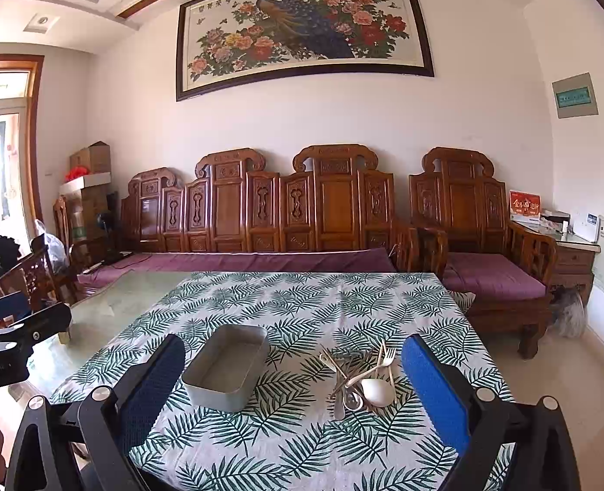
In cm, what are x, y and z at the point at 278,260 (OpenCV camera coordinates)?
(-12.7, 8.5, 148.0)

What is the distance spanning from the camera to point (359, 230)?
158.0cm

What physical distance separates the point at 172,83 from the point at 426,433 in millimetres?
2384

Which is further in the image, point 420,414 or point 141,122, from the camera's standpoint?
point 141,122

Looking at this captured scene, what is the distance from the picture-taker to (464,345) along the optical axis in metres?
0.510

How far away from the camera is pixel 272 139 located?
1.650m

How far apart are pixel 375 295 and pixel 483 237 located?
1132mm

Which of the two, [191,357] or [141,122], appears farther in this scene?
[141,122]

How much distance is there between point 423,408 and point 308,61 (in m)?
1.846

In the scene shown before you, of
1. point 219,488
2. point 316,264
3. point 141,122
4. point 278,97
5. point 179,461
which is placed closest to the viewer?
point 219,488

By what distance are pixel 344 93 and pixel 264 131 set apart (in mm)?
578

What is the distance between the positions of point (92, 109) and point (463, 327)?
3.213 m

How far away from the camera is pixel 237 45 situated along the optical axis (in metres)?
1.476

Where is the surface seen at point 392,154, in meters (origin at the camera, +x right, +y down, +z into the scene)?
(0.566, -0.572, 1.539)

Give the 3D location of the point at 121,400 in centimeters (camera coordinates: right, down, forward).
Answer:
(-5.8, 4.9, 6.1)

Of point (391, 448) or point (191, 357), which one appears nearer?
point (391, 448)

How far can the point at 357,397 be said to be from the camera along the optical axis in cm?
40.1

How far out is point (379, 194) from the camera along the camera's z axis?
1.546m

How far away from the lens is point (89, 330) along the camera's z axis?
0.611m

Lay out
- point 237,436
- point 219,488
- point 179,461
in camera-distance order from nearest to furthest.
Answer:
point 219,488 < point 179,461 < point 237,436

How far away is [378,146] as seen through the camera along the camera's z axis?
1542 millimetres

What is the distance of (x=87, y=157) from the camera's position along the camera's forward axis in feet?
5.432

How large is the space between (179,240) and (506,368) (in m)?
2.111
